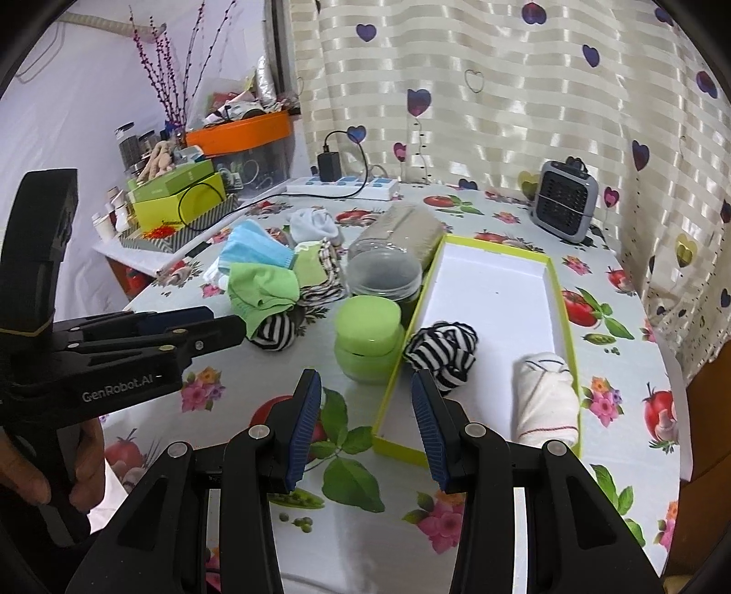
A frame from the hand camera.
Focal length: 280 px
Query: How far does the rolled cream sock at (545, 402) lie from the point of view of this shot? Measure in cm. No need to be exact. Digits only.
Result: 16
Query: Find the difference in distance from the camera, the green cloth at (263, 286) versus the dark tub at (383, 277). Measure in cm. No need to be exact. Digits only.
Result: 5
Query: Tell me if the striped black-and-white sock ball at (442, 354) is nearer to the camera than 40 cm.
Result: yes
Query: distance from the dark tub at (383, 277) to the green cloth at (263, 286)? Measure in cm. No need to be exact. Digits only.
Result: 14
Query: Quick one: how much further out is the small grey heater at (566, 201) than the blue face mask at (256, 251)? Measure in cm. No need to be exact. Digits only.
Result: 7
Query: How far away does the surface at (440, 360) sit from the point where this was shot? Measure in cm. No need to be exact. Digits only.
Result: 20
